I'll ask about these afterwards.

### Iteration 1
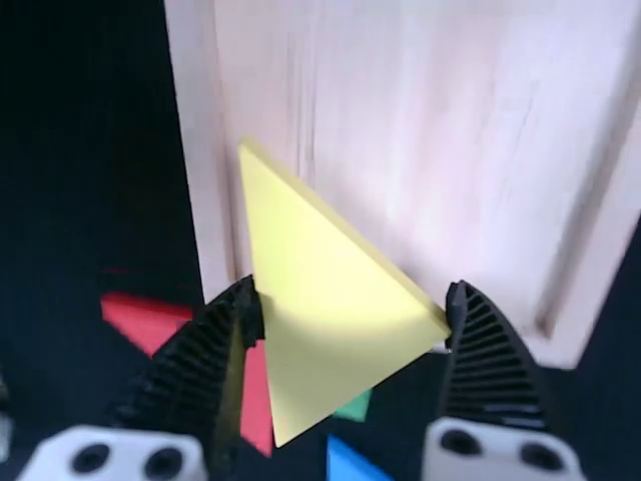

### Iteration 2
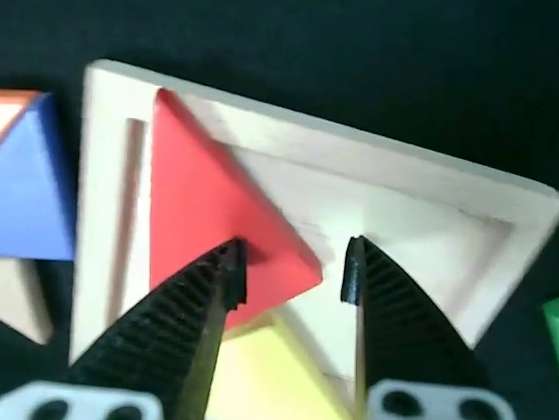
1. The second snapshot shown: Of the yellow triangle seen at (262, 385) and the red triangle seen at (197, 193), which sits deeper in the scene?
It would be the yellow triangle.
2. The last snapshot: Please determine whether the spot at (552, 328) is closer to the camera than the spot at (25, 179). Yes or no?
No.
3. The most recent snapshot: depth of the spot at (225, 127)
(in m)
Depth: 0.114 m.
